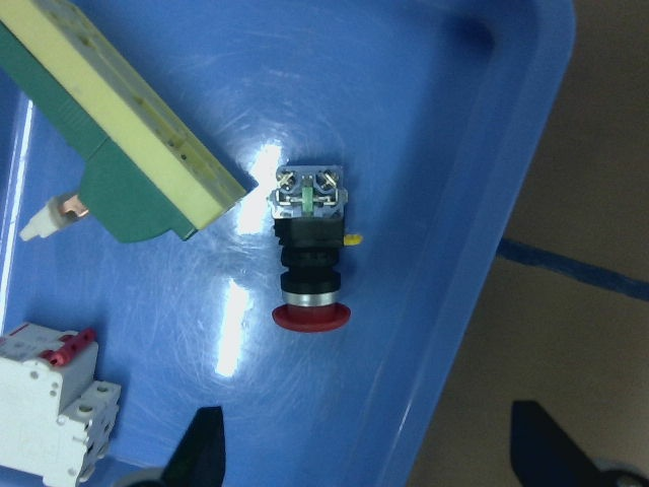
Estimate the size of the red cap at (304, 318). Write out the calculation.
Real size ≈ 3.6 cm
Opposite edges: (274, 319), (349, 317)
Apparent size = √((349 − 274)² + (319 − 317)²) = 75 px
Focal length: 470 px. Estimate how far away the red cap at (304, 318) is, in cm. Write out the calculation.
Distance from the camera = focal length × real size / apparent size = 470 × 3.6 / 75 = 22.6 cm
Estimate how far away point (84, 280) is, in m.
0.250
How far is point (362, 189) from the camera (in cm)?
23.5
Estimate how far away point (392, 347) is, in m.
0.253
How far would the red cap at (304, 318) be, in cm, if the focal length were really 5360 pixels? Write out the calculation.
Distance from the camera = focal length × real size / apparent size = 5360 × 3.6 / 75 = 257.3 cm
